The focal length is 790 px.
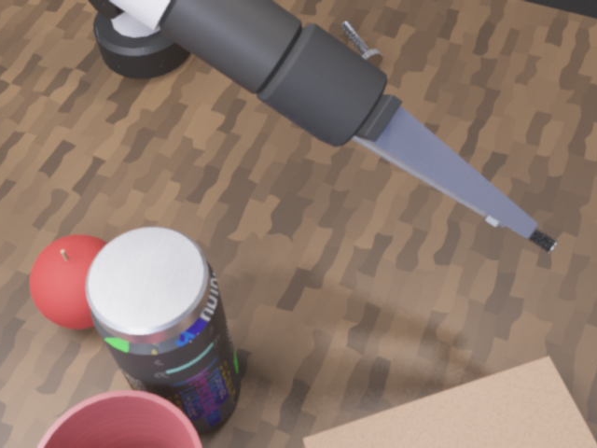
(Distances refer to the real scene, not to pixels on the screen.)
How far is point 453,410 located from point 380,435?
4.6cm

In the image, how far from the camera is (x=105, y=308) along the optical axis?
374 millimetres

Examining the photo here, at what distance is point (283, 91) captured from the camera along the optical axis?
0.362m

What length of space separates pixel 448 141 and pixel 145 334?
1.075 feet

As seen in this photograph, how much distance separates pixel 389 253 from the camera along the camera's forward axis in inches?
21.97

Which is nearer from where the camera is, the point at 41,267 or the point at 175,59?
the point at 41,267

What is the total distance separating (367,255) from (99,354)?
0.645 feet

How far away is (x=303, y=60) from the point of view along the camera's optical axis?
1.167 feet

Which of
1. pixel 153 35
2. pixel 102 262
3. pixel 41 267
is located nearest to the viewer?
pixel 102 262

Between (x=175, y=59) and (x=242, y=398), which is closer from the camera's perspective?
(x=242, y=398)

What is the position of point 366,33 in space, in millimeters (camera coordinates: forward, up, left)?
(678, 165, -58)

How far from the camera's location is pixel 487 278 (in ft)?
1.786

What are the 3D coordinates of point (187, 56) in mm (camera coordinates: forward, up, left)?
(663, 142, 93)

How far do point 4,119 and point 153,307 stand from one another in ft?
1.118

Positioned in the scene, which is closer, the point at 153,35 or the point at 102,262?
the point at 102,262

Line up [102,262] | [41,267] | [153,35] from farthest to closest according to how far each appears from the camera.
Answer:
[153,35]
[41,267]
[102,262]

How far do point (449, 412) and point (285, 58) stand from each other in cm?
22.9

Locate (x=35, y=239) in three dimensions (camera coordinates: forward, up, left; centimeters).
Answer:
(57.5, -1.1, 19.3)

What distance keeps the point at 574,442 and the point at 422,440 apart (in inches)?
3.40

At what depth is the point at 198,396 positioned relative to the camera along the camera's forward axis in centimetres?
44.0

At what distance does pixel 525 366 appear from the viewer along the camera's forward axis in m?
0.476

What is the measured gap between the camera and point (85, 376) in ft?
1.691

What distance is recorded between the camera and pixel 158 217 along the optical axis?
0.582 m
